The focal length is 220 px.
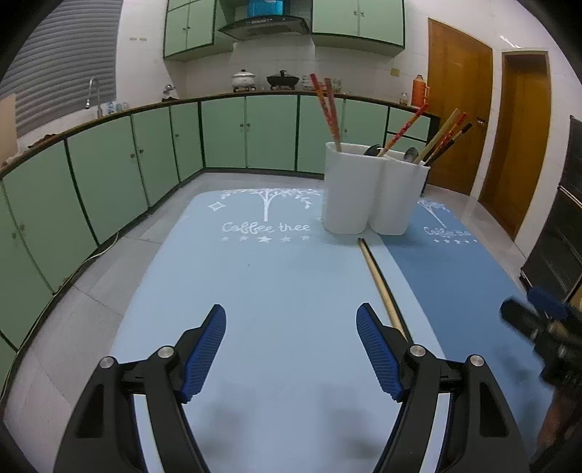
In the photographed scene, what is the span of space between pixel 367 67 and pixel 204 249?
2386 mm

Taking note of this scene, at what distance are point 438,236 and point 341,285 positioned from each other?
236 mm

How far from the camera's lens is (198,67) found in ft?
5.945

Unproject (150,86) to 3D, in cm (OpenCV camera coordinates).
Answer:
(-140.6, -160.9, 144.1)

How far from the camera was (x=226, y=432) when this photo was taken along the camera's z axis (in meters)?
0.118

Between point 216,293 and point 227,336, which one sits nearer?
point 227,336

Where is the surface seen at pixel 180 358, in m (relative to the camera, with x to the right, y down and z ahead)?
(-0.041, 0.041, 0.069)

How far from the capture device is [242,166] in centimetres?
198.3

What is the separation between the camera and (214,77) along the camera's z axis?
6.181ft

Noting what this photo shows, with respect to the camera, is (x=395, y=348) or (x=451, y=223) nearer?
(x=395, y=348)

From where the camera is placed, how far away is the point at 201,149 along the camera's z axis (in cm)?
192.7

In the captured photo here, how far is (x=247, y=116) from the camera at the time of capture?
1682 millimetres

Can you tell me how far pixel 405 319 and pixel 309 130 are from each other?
179.9 centimetres

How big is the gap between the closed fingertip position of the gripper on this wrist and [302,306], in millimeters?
94

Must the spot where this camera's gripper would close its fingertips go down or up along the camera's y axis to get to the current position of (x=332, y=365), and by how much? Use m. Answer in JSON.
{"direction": "down", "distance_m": 0.065}

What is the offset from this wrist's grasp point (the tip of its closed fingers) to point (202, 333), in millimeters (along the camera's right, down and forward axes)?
(-37, 2, -46)

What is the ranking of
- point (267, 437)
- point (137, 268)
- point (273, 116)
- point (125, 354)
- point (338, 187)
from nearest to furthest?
point (267, 437) → point (125, 354) → point (338, 187) → point (137, 268) → point (273, 116)

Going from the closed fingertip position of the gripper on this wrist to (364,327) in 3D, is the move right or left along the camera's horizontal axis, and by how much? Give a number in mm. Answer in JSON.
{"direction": "right", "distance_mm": 37}

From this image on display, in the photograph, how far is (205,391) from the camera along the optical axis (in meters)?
0.143

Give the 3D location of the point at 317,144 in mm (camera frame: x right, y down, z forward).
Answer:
(220, -867, 1733)

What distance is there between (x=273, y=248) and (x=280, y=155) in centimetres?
176.5

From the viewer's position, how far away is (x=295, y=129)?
5.538 ft

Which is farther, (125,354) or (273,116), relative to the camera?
(273,116)

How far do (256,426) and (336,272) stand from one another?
0.618 ft

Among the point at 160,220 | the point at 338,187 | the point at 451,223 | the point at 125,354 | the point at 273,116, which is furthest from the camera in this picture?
the point at 273,116

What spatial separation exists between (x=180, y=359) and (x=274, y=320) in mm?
143

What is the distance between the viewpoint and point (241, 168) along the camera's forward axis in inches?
78.73
